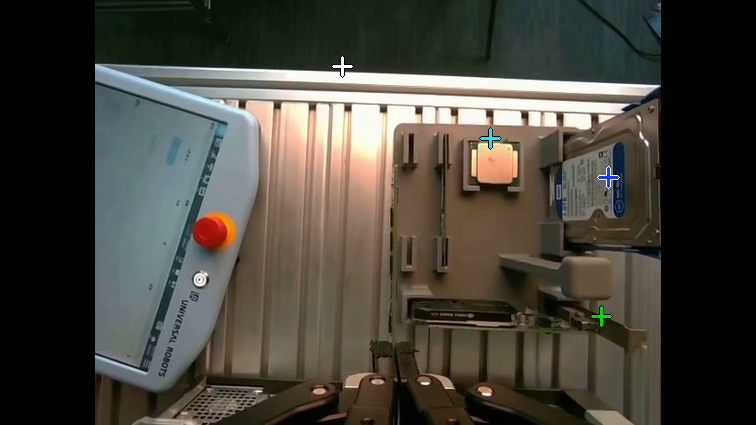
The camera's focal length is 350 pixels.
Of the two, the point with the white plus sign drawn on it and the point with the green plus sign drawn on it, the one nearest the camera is the point with the green plus sign drawn on it.
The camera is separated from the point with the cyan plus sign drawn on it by 15 in.
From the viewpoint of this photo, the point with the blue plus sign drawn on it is 11 in away.
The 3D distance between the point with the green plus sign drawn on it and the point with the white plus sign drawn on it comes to 46 in.
